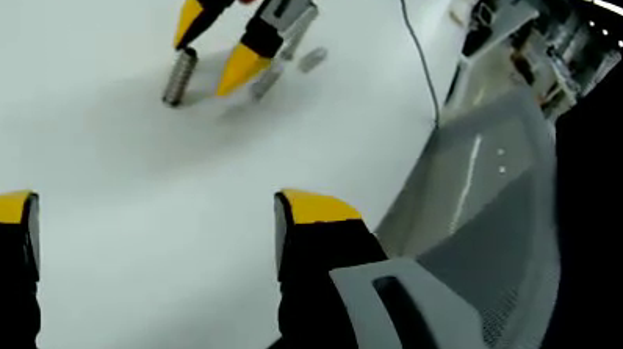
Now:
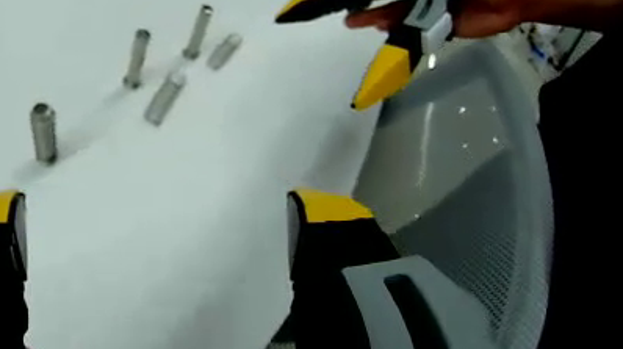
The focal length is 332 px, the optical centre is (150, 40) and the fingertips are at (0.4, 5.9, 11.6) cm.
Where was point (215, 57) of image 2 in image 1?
[303, 63]
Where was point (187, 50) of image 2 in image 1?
[282, 54]
